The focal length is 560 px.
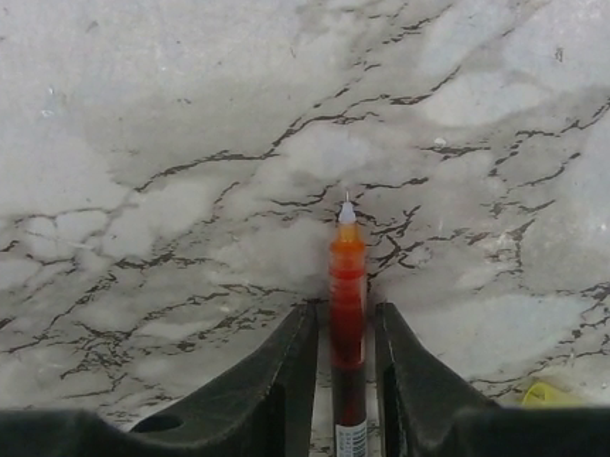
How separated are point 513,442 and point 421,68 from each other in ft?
0.365

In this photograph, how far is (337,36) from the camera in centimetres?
13.0

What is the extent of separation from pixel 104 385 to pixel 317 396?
0.062 metres

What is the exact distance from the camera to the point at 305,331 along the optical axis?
0.400 feet

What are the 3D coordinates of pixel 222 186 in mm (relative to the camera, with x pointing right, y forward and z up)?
(-20, 144, 11)

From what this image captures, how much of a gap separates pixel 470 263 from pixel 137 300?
9.1 cm

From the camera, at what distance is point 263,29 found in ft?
0.430

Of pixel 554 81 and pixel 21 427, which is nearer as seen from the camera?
pixel 21 427

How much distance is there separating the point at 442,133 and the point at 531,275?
0.149 feet

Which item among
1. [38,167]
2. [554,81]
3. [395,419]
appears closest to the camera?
[395,419]

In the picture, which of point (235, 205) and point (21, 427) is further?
point (235, 205)

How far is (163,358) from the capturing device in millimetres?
162

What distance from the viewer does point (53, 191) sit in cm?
14.9

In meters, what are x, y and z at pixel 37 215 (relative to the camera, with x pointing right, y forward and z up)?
(-0.069, 0.152, 0.003)

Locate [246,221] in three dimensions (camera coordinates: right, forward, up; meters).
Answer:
(-0.015, 0.146, 0.002)

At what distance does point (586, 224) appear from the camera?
5.36 inches

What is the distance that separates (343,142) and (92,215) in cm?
6.8

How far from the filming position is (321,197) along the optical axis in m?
0.142

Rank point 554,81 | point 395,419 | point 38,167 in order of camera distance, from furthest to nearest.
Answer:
point 38,167 > point 554,81 > point 395,419

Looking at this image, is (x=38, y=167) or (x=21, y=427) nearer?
(x=21, y=427)

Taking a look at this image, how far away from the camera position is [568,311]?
0.144 metres

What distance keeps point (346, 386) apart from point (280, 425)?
0.061 m

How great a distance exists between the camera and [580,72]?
0.125 meters
